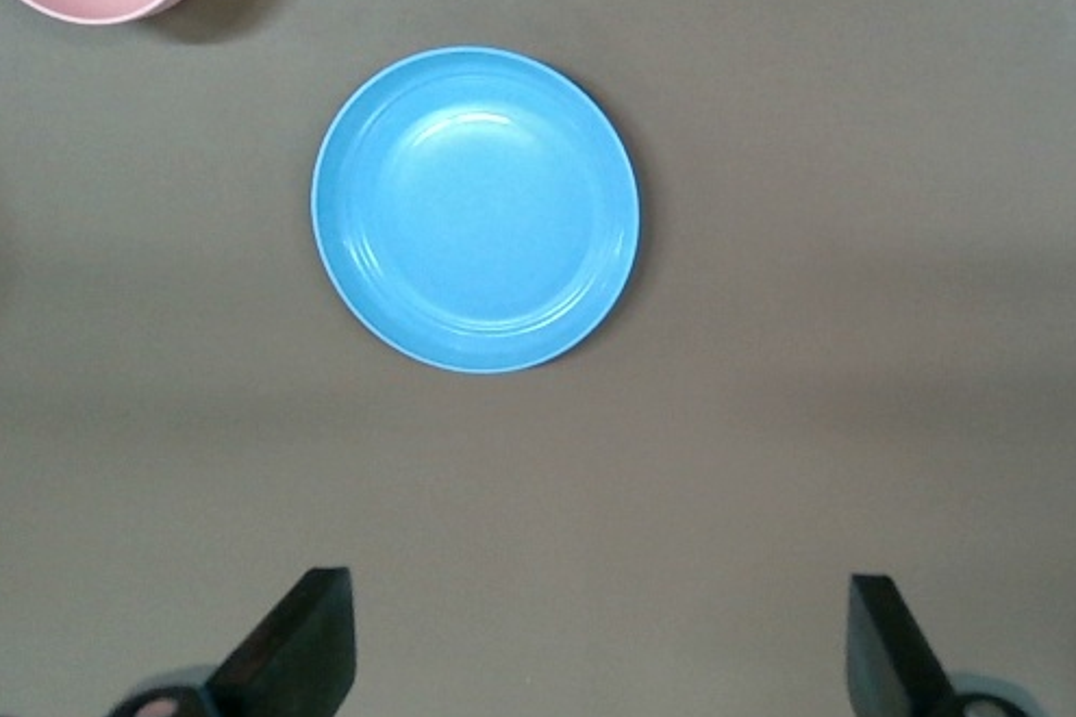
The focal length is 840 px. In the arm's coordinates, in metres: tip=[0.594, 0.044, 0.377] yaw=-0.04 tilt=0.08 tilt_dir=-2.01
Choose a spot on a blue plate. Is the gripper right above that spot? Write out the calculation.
Blue plate: pixel (472, 192)
Spot straight below the gripper: (660, 269)
Error right in the picture ≈ -0.114 m
Error up in the picture ≈ 0.050 m
Picture right, in the arm's axes = (cos(yaw), sin(yaw)) = (cos(-0.04), sin(-0.04)) = (0.999, -0.040)
Picture up, in the arm's axes = (-sin(yaw), cos(yaw)) = (0.040, 0.999)
Move = error right × picture right + error up × picture up = -0.114 × (0.999, -0.040) + 0.050 × (0.040, 0.999) = (-0.112, 0.055) m
Goal = tip + move = (0.594, 0.044) + (-0.112, 0.055) = (0.482, 0.099) m
Distance to move = √((-0.112)² + 0.055²) = 0.125 m
Lined up (within 0.02 m)? 0.125 ≥ 0.02, so no
